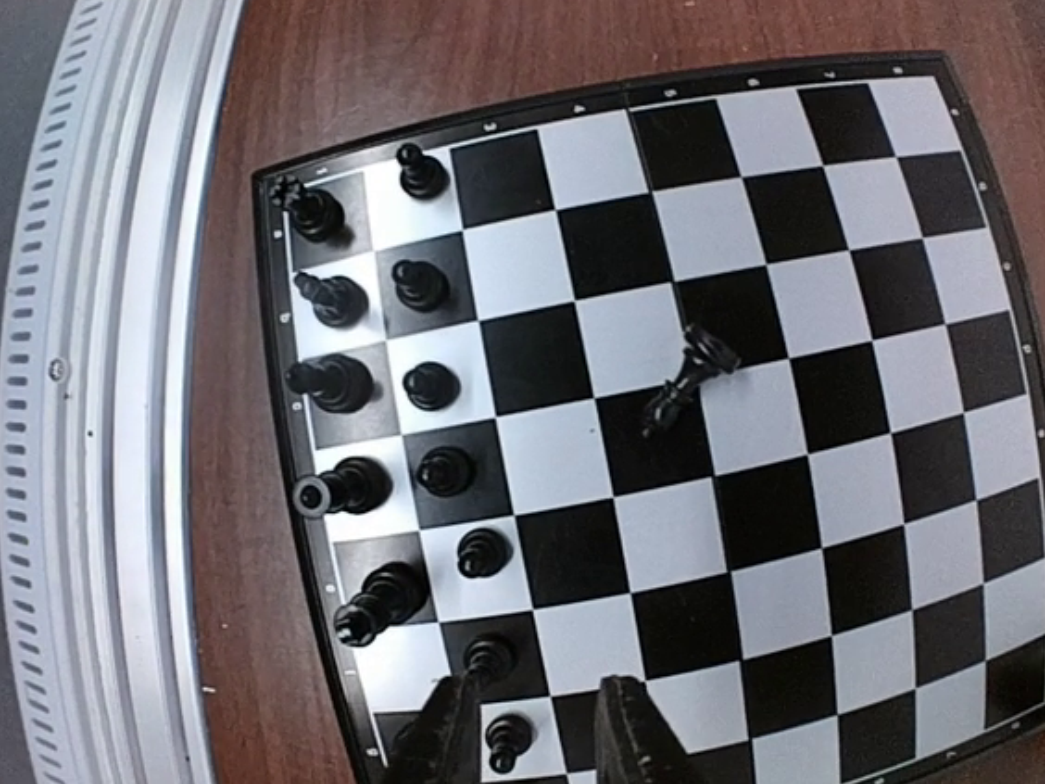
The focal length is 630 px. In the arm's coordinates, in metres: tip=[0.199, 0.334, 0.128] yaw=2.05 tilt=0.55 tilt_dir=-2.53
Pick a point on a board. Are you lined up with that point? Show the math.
Board: at (821, 566)
Spot straight below the gripper: (564, 584)
Error right in the picture ≈ 0.085 m
Error up in the picture ≈ 0.001 m
Picture right, in the arm's axes = (cos(yaw), sin(yaw)) = (cos(2.05), sin(2.05)) = (-0.461, 0.887)
Picture up, in the arm's axes = (-sin(yaw), cos(yaw)) = (-0.887, -0.461)
Move = error right × picture right + error up × picture up = 0.085 × (-0.461, 0.887) + 0.001 × (-0.887, -0.461) = (-0.040, 0.075) m
Target = tip + move = (0.199, 0.334) + (-0.040, 0.075) = (0.159, 0.409) m
Length of the move = √((-0.040)² + 0.075²) = 0.085 m
Lined up (within 0.02 m)? 0.085 ≥ 0.02, so no
